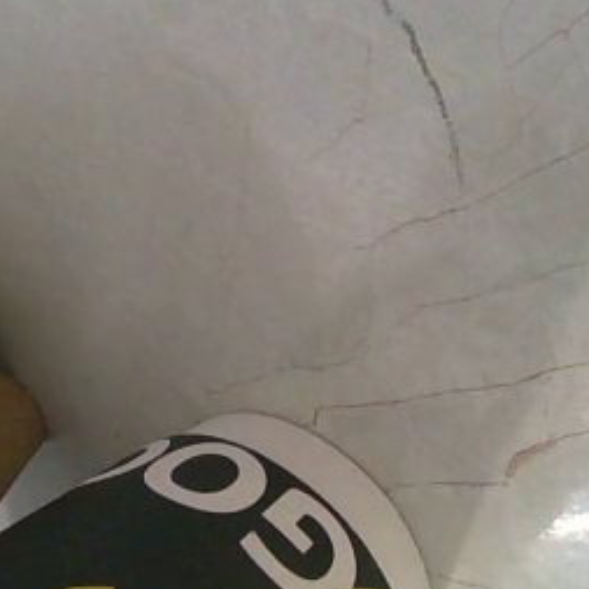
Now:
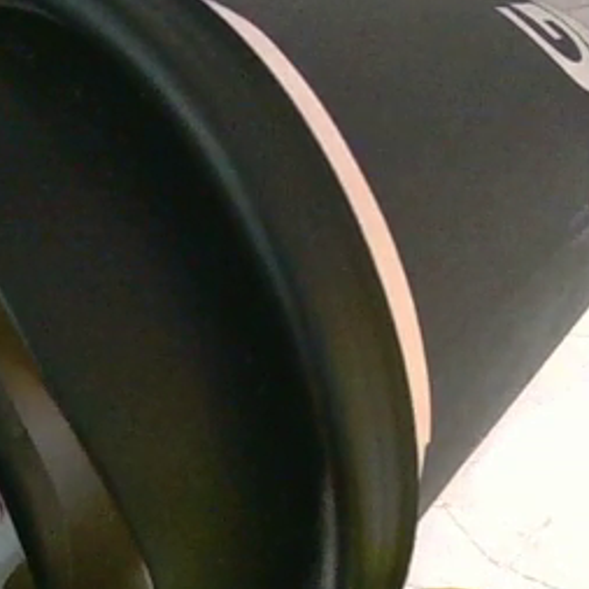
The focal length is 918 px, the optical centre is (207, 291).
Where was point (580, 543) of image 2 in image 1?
out of view
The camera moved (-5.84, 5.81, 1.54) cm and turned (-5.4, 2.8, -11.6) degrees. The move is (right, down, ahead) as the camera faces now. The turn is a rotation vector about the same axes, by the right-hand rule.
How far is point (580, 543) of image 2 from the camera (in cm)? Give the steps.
Match in image 1: out of view, so can't triangulate
Depth by eye ≈ 18.2 cm
